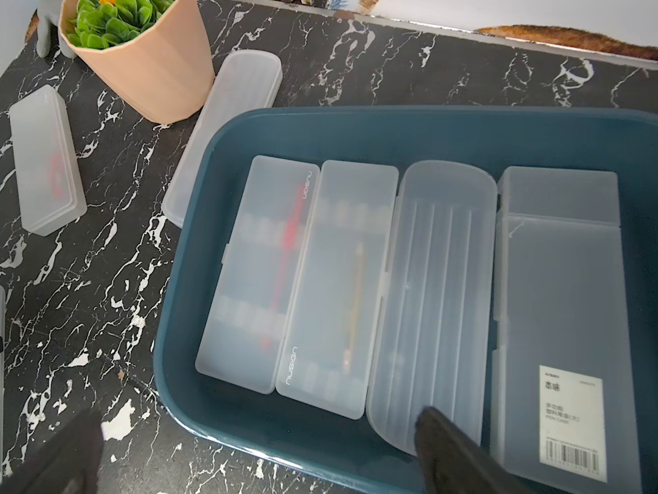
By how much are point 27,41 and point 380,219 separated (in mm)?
654

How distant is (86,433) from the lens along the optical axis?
77 mm

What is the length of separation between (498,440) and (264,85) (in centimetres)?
35.5

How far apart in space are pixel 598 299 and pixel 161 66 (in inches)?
15.06

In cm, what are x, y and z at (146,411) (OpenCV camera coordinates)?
(-16.6, 14.1, 28.2)

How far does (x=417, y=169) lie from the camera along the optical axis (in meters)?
0.31

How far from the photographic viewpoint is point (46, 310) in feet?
1.01

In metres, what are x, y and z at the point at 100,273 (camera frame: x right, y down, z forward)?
(-0.247, 0.028, 0.320)

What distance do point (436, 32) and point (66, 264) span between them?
47.8 centimetres

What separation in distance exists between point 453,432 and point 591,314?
0.22 metres

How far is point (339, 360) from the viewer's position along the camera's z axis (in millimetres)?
266

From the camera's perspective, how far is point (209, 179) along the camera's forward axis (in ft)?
0.90

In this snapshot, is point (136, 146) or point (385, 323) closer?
point (385, 323)

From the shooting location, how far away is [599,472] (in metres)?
0.23

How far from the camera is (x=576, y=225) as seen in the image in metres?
0.28

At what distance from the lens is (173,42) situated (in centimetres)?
27.9

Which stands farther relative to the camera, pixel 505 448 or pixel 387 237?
pixel 387 237

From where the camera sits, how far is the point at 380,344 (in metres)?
0.27

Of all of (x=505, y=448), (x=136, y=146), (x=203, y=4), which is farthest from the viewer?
(x=203, y=4)

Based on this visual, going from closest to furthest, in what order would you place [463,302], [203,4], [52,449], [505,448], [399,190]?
[52,449] → [505,448] → [463,302] → [399,190] → [203,4]

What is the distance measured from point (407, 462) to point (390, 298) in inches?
4.06

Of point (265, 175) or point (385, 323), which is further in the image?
point (265, 175)

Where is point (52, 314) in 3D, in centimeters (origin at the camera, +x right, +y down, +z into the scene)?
(-29.5, 6.9, 30.8)
